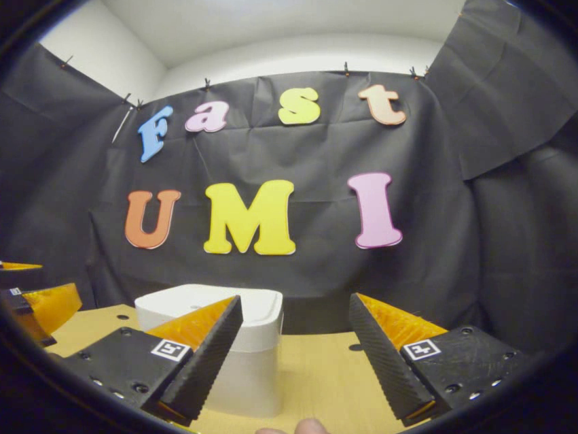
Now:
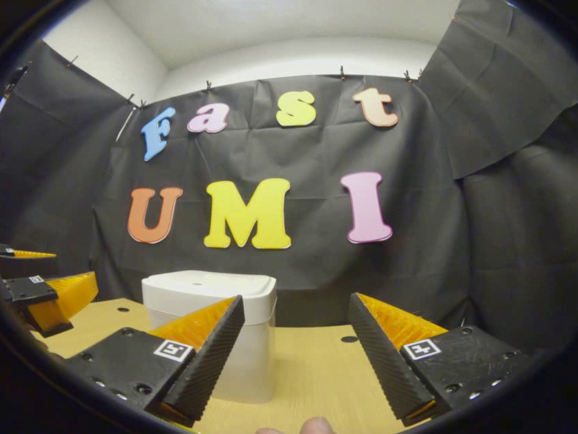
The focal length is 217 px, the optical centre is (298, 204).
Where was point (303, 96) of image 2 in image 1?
[306, 93]
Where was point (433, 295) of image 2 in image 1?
[442, 300]
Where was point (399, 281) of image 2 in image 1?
[407, 286]
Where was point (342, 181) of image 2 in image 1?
[349, 182]
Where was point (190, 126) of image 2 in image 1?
[188, 126]
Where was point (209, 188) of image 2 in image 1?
[208, 190]
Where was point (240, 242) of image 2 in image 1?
[242, 248]
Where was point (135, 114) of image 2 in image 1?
[132, 114]
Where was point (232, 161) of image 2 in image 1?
[232, 162]
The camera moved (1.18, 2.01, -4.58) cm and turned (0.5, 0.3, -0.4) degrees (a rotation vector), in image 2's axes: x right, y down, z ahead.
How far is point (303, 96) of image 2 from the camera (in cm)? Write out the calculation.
Match in image 1: (306, 93)
Lens distortion: too large to triangulate
Depth ≈ 99.9 cm
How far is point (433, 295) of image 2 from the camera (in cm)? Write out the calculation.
Match in image 1: (442, 300)
Lens distortion: too large to triangulate
Depth ≈ 65.2 cm
